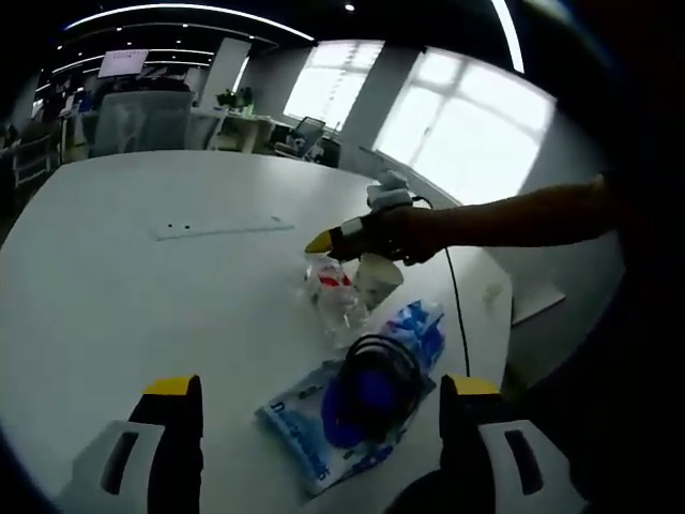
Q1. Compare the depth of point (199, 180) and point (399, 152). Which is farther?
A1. point (399, 152)

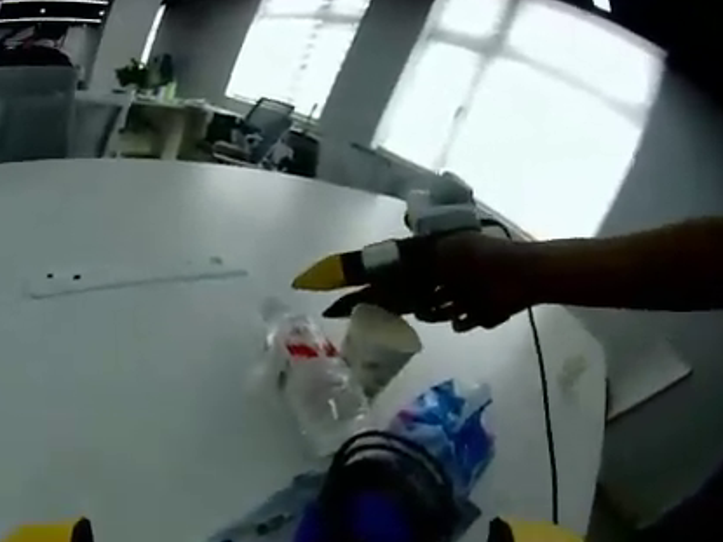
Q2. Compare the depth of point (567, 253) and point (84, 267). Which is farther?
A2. point (84, 267)

